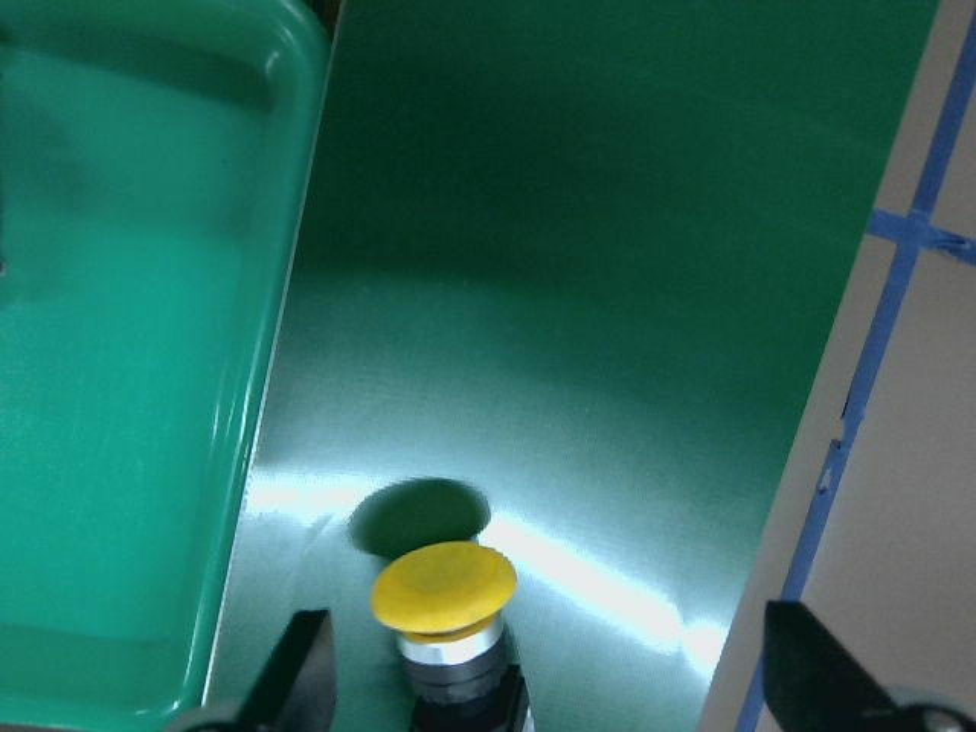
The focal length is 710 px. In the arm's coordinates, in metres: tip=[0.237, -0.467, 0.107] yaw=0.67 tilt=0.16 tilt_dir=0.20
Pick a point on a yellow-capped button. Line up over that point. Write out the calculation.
Yellow-capped button: at (443, 587)
Spot straight below the gripper: (512, 544)
Gap right in the picture ≈ -0.022 m
Gap up in the picture ≈ -0.003 m
Picture right, in the arm's axes = (cos(yaw), sin(yaw)) = (cos(0.67), sin(0.67)) = (0.784, 0.621)
Picture up, in the arm's axes = (-sin(yaw), cos(yaw)) = (-0.621, 0.784)
Move = gap right × picture right + gap up × picture up = -0.022 × (0.784, 0.621) + (-0.003) × (-0.621, 0.784) = (-0.015, -0.016) m
Target = tip + move = (0.237, -0.467) + (-0.015, -0.016) = (0.222, -0.483) m
Length of the move = √((-0.015)² + (-0.016)²) = 0.022 m
Lined up already (within 0.02 m)? 0.022 ≥ 0.02, so no
